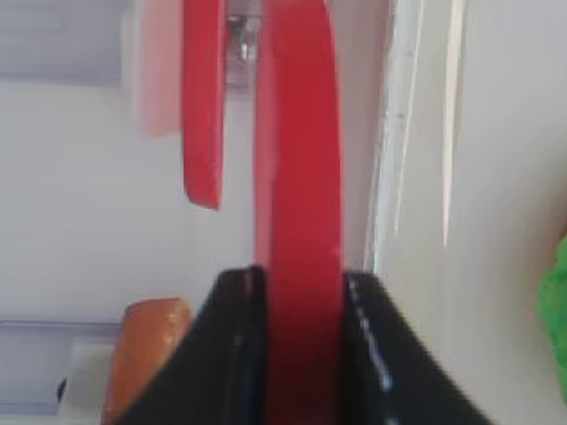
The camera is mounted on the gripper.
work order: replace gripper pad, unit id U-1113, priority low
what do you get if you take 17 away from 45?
you get 28.
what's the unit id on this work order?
the unit id is U-1113.
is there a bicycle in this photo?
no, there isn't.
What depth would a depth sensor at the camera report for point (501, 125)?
0.279 meters
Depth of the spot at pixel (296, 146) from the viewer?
0.103 meters
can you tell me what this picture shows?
it's a blurry close-up with a long red strip down the middle, a dark shape below it, an orange-red object at the lower left and something green on the right, against pale surfaces.
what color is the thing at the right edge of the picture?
it's bright green.
